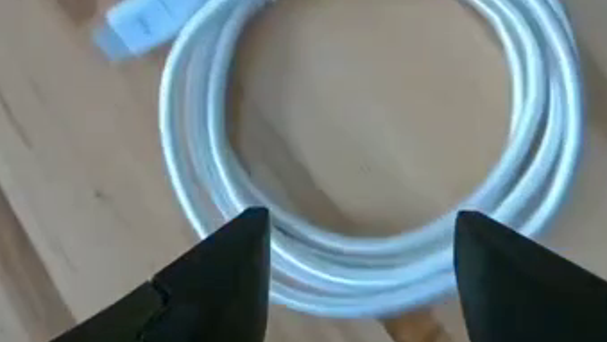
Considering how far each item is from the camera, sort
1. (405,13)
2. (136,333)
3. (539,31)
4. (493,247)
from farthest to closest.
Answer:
(405,13) > (539,31) > (493,247) > (136,333)

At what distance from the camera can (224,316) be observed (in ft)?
0.237

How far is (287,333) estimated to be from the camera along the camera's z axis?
204mm

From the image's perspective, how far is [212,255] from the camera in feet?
0.278

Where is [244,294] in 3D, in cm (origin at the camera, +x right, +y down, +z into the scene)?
(-0.8, 1.7, 8.3)

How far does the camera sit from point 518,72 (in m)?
0.199

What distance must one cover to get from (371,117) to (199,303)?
0.153 meters

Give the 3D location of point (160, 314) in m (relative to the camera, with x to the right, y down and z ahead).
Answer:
(-0.016, 0.016, 0.068)

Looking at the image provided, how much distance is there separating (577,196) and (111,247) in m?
0.169

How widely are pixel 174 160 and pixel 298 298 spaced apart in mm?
63

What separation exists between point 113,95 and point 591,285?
0.197 m

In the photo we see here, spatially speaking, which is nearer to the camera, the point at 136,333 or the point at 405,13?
the point at 136,333

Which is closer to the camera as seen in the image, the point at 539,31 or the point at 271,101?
the point at 539,31

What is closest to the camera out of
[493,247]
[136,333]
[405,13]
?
[136,333]

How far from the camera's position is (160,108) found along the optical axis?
0.226 metres

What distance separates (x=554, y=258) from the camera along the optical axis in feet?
0.275

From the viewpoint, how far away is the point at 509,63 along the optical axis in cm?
21.1

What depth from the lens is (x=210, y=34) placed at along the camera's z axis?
211 millimetres

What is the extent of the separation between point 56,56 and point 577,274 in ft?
0.719

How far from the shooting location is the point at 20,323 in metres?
0.217

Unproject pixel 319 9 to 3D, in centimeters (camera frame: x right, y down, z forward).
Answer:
(0.6, -6.3, 22.5)

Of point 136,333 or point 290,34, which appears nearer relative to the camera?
point 136,333
